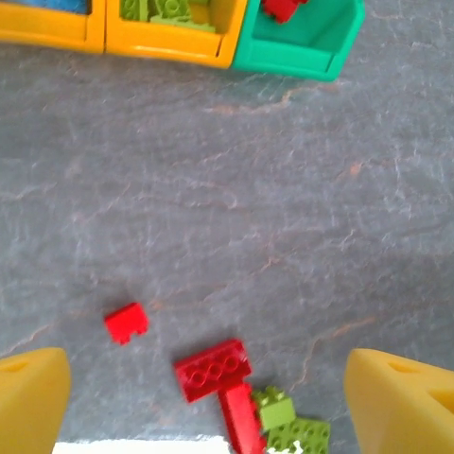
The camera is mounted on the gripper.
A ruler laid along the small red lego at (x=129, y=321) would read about 3.1 cm.
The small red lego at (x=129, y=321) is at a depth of 30.0 cm.
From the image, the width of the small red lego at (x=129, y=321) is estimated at 2.1 cm.
